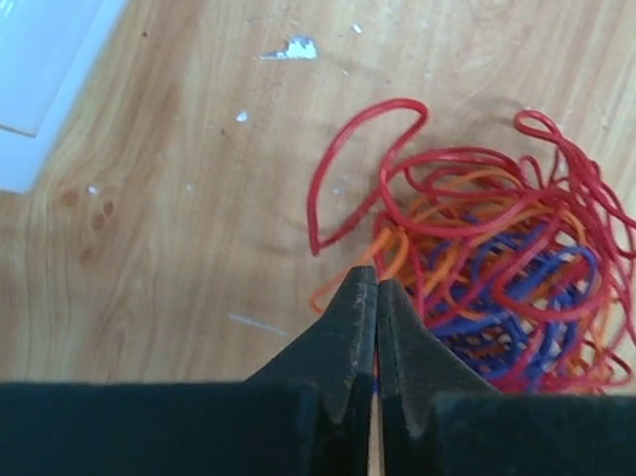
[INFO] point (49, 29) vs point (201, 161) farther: point (201, 161)
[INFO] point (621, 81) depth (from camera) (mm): 222
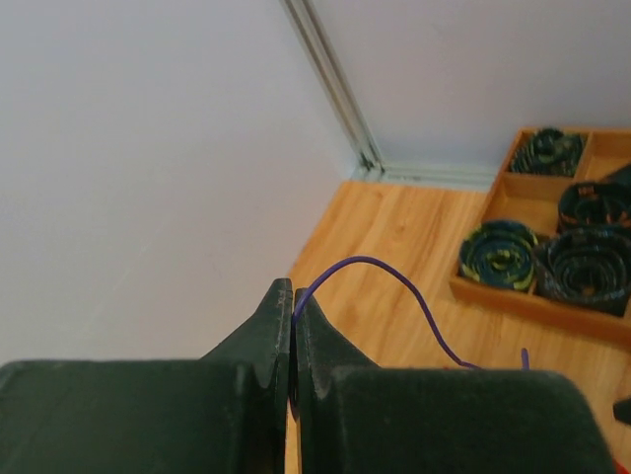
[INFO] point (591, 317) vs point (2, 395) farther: point (591, 317)
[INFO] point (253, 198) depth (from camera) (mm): 616
